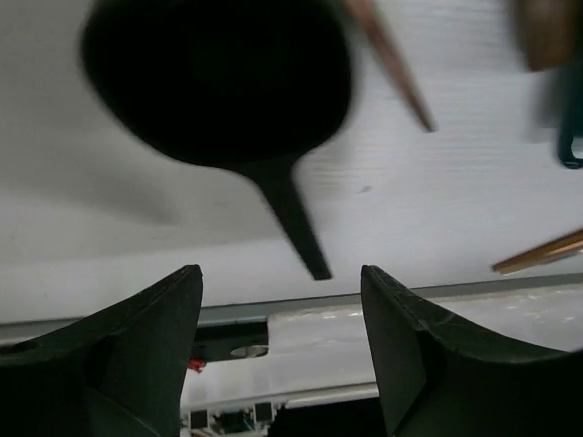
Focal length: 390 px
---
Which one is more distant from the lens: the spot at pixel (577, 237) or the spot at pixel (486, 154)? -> The spot at pixel (577, 237)
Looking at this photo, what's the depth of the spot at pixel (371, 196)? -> 15.7 cm
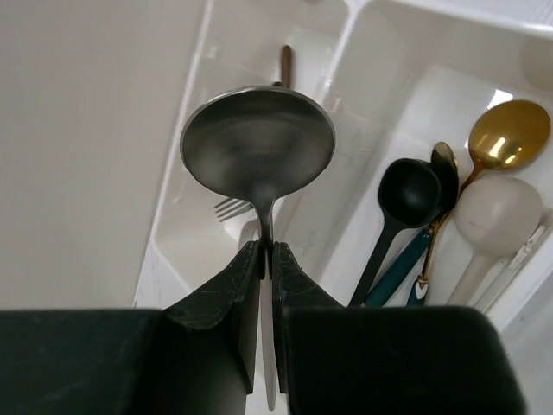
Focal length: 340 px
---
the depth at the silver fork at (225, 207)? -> 38.9 cm
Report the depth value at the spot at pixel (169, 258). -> 34.8 cm
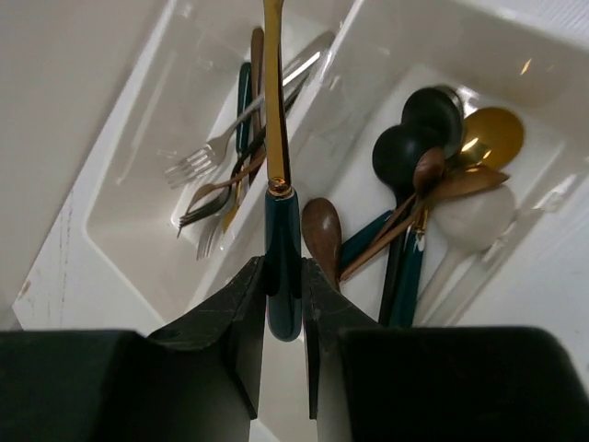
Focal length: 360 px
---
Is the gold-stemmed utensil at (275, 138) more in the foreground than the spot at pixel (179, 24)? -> Yes
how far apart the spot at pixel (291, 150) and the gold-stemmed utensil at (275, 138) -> 9.5 cm
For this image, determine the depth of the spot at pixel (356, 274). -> 28.6 cm
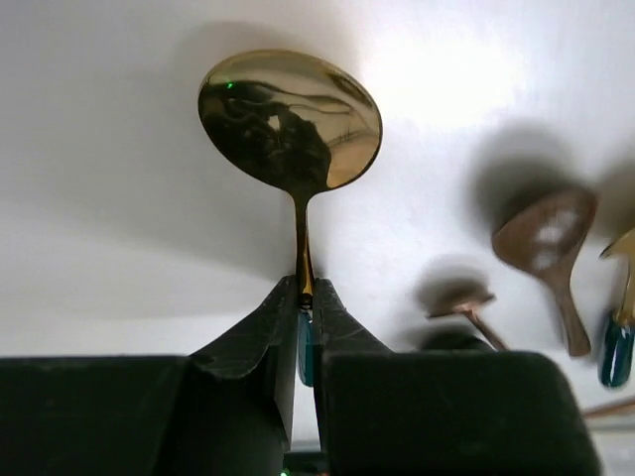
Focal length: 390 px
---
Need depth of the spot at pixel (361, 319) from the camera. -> 18.4 cm
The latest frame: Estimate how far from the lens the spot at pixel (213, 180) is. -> 11.7 cm
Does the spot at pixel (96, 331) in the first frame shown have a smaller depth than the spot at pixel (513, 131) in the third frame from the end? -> Yes
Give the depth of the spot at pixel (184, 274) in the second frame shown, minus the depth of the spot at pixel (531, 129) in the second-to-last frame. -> 10.2 cm
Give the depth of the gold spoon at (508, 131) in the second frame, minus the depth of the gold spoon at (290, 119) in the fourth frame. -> 10.3 cm
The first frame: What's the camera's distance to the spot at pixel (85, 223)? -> 14.8 cm
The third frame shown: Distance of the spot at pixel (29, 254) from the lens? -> 51.2 cm
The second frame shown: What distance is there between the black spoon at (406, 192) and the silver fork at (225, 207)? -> 21.7 cm
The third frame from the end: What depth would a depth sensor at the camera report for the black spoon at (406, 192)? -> 23.0 cm
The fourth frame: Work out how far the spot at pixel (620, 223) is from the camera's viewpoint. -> 14.0 cm
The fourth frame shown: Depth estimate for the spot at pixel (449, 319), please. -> 18.9 cm
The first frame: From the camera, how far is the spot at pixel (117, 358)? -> 8.1 cm
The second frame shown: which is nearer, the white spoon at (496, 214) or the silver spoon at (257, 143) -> The silver spoon
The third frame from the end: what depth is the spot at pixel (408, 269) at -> 25.3 cm
